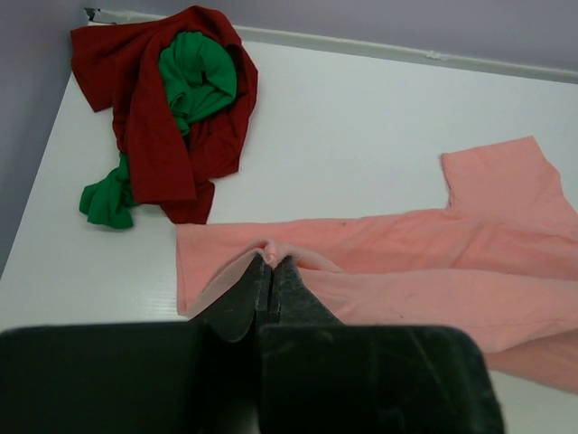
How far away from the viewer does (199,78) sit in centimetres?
47.7

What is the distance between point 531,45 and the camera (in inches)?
24.05

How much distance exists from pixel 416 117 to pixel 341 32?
0.669ft

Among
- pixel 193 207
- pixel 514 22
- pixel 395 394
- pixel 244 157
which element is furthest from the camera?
pixel 514 22

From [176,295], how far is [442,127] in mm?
481

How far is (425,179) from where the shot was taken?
0.539 meters

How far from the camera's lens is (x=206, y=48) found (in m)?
0.467

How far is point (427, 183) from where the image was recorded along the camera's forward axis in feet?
1.762

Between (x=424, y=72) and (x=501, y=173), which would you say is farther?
(x=424, y=72)

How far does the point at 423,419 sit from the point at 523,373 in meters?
0.538

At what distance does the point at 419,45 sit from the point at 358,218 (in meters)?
0.359

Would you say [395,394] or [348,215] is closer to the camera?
[395,394]

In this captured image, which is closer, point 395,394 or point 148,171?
point 395,394

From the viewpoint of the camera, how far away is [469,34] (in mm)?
601

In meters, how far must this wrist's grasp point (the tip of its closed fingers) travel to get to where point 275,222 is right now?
0.345

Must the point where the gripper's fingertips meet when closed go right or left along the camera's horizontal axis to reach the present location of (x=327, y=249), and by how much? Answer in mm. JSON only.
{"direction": "right", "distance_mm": 55}

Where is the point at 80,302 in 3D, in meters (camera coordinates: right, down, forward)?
(-0.261, 0.099, 0.433)

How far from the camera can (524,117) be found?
0.601m

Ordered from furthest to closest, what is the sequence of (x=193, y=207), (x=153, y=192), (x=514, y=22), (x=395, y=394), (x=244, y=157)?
(x=514, y=22), (x=244, y=157), (x=193, y=207), (x=153, y=192), (x=395, y=394)

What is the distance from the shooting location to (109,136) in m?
0.513

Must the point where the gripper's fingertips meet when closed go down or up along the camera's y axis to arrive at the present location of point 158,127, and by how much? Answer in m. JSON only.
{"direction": "up", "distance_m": 0.137}

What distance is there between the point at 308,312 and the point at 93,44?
0.635 m

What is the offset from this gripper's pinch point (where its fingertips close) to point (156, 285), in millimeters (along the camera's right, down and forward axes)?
(-166, 64, 299)

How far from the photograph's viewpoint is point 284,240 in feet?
1.589

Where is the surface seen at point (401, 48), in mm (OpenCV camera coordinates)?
(197, -312, 630)

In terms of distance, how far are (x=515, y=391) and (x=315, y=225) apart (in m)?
0.331

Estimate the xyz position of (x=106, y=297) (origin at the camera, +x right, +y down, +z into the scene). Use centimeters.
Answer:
(-23.1, 9.4, 43.8)
